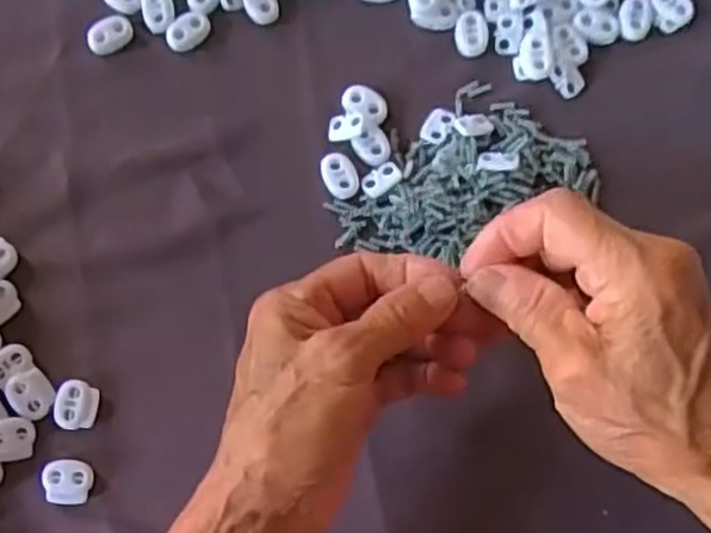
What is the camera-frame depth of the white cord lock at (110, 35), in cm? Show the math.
Edges: (86, 35), (133, 35)
Real span parallel to the image plane ≈ 2.3 cm
Span in pixels = 133 - 86 = 47 px
Focal length ≈ 790 px
Distance = focal length · real span / span in pixels = 790 · 2.3 / 47 = 38.7 cm
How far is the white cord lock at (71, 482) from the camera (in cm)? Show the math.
Edges: (41, 481), (94, 481)
Real span parallel to the image plane ≈ 2.4 cm
Span in pixels = 94 - 41 = 53 px
Distance = focal length · real span / span in pixels = 790 · 2.4 / 53 = 35.8 cm
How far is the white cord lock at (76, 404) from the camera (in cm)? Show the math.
Edges: (75, 379), (75, 430)
Real span parallel to the image plane ≈ 2.3 cm
Span in pixels = 430 - 379 = 51 px
Distance = focal length · real span / span in pixels = 790 · 2.3 / 51 = 35.6 cm
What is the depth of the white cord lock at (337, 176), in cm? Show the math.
Edges: (339, 152), (339, 199)
Real span parallel to the image plane ≈ 2.2 cm
Span in pixels = 199 - 152 = 47 px
Distance = focal length · real span / span in pixels = 790 · 2.2 / 47 = 37.0 cm
